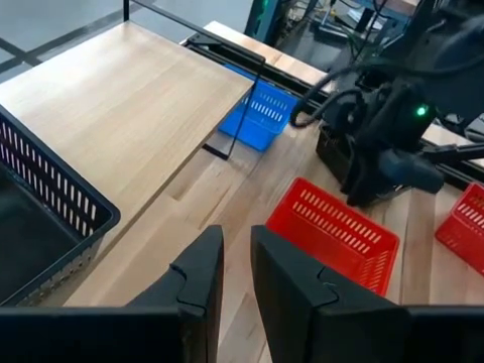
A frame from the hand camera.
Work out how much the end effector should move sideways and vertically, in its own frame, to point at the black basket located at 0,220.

Left by 16.5 cm, down by 5.0 cm

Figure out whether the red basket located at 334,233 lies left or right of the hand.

Right

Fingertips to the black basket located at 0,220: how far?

Approximately 20.8 cm

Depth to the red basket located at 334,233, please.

Approximately 46.7 cm

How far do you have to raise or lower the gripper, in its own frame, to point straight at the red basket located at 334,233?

Down by 17.0 cm

